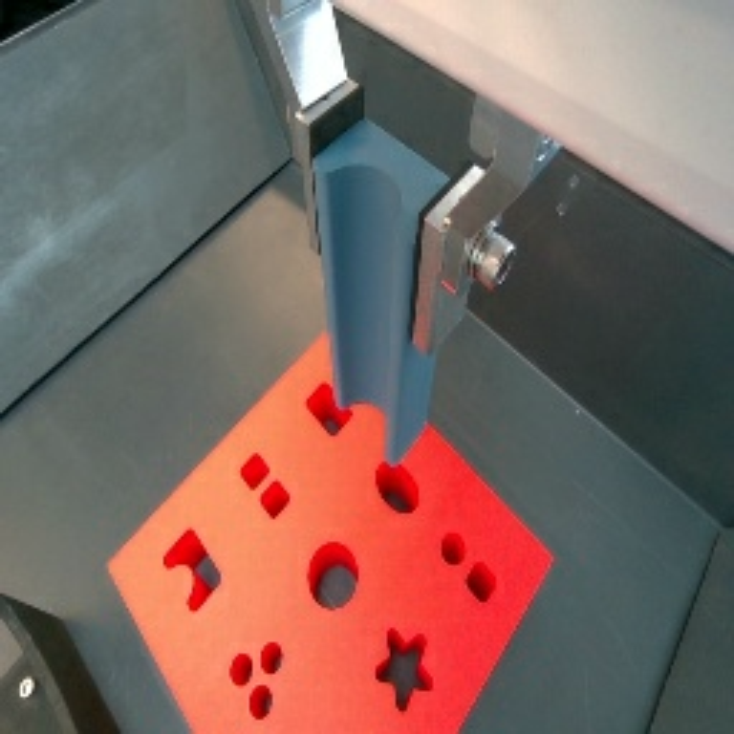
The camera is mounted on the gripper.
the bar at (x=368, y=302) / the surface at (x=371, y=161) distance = 4.1 cm
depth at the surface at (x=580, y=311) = 36.3 cm
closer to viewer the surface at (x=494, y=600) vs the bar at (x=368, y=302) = The bar at (x=368, y=302)
